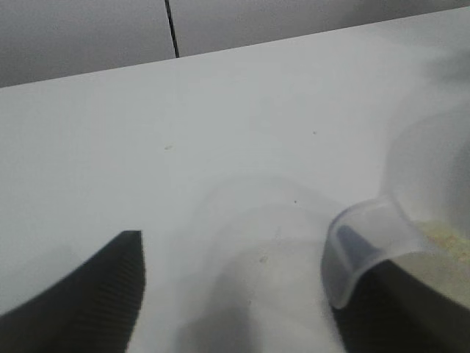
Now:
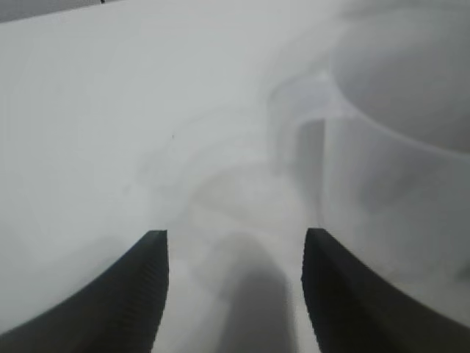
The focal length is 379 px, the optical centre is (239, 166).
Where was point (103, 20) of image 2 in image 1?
[191, 70]
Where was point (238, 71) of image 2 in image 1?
[341, 129]
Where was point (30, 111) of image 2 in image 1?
[138, 160]
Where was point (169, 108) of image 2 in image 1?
[279, 164]
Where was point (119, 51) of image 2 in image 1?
[214, 102]
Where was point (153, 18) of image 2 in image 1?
[240, 70]
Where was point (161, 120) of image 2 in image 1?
[275, 176]
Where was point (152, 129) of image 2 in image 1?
[267, 185]
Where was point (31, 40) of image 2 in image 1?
[124, 88]
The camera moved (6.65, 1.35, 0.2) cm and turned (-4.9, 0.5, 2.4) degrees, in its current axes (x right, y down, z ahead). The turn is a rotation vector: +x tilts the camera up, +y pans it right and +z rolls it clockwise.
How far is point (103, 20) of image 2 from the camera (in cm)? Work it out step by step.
Match in image 1: (191, 70)
Lens distortion: small
Without the rotation = (191, 70) rotated by (4.9, -0.5, -2.4) degrees = (182, 37)
Parallax in x = 182 - 103 = 79 px
Pixels from centre = 182 - 239 = -57 px
Depth = (focal length × move right - pixels from centre × move ahead) / parallax = (379 × 6.65 - (-57) × 0.2) / 79 = (2520.35 - (-11.4)) / 79 = 2531.75 / 79 = 32.0 cm
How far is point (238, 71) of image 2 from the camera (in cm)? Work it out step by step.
Match in image 1: (341, 129)
Lens distortion: small
Without the rotation = (341, 129) rotated by (4.9, -0.5, -2.4) degrees = (336, 92)
Parallax in x = 336 - 238 = 98 px
Pixels from centre = 336 - 239 = 97 px
Depth = (focal length × move right - pixels from centre × move ahead) / parallax = (379 × 6.65 - 97 × 0.2) / 98 = (2520.35 - 19.4) / 98 = 2500.95 / 98 = 25.5 cm
